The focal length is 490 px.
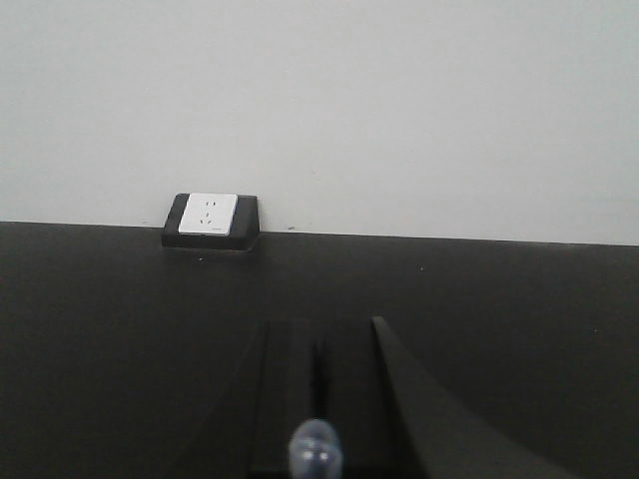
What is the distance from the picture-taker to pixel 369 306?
0.638 m

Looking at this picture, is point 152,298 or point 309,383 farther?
point 152,298

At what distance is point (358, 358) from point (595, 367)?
51.3 centimetres

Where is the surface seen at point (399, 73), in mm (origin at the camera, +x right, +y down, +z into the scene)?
(128, -236, 779)

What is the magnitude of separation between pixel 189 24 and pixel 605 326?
731 mm

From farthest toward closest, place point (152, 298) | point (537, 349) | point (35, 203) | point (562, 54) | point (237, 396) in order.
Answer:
1. point (35, 203)
2. point (562, 54)
3. point (152, 298)
4. point (537, 349)
5. point (237, 396)

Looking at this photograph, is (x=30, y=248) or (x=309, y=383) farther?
(x=30, y=248)

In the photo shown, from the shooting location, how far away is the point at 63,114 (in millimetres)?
869

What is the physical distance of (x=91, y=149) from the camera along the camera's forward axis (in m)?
0.885

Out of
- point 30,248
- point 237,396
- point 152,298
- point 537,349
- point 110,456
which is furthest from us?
point 30,248

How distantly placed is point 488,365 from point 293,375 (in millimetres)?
479

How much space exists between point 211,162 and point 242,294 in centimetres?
29.6

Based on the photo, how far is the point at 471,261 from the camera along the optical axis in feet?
2.512

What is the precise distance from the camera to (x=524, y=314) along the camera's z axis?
619 millimetres

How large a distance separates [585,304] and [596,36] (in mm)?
394

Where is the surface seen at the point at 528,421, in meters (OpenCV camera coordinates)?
(0.188, 0.178, 0.444)

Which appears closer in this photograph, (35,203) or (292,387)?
(292,387)

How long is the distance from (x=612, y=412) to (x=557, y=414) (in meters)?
0.051

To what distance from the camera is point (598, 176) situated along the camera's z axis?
31.38 inches

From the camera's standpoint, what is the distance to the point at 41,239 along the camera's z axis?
87.2cm

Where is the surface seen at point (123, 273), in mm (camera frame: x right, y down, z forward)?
(-289, 76, 736)

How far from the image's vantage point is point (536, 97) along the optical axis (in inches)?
30.17

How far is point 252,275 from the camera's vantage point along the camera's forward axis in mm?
728
